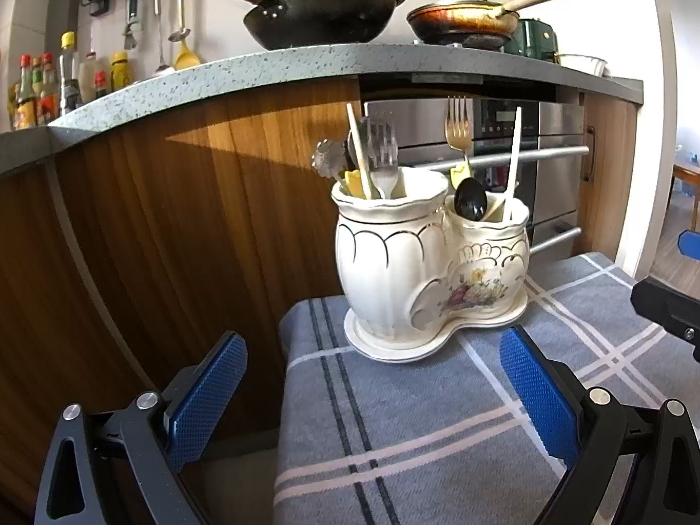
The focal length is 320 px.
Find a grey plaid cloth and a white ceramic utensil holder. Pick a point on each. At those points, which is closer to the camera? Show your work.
Grey plaid cloth: pixel (412, 466), depth ≈ 17.7 cm
White ceramic utensil holder: pixel (421, 271), depth ≈ 21.4 cm
Compare the depths: 17.7 < 21.4
Closer: grey plaid cloth
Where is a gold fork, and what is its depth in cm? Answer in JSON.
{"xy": [458, 128], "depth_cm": 30.7}
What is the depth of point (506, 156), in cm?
51.3
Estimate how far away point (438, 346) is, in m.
0.254
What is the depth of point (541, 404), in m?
0.076
